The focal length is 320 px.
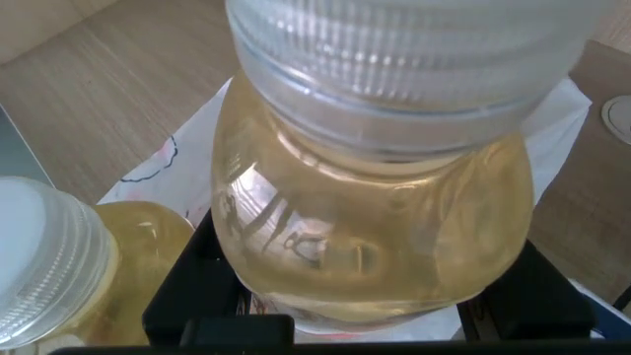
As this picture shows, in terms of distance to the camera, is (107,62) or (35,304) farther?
(107,62)

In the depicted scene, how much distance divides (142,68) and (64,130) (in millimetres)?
112

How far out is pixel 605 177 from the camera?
0.263 m

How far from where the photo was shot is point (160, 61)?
39.5cm

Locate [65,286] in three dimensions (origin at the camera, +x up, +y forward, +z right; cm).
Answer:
(-2.8, 7.9, -6.2)

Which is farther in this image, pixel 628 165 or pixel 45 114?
pixel 45 114

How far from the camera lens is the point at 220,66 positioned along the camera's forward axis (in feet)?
1.243

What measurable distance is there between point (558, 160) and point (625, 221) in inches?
4.88

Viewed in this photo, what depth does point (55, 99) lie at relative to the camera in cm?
37.6

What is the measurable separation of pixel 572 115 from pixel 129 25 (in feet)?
1.688

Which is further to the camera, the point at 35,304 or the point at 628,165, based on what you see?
the point at 628,165

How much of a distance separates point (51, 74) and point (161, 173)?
1.003 feet

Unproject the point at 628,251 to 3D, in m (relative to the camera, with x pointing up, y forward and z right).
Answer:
(-0.056, 0.230, 0.226)

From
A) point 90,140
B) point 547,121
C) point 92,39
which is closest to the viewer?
point 547,121

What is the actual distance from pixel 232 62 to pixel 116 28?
0.664ft

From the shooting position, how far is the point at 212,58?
388mm

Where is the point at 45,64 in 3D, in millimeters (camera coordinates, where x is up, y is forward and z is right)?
(143, 415, -349)

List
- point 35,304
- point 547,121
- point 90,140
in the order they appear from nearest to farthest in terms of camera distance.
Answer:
point 35,304, point 547,121, point 90,140

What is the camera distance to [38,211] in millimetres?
80

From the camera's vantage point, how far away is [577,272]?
0.227 metres

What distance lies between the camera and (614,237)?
237 mm

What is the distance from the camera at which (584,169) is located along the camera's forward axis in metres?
0.269

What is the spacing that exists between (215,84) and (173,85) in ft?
0.169
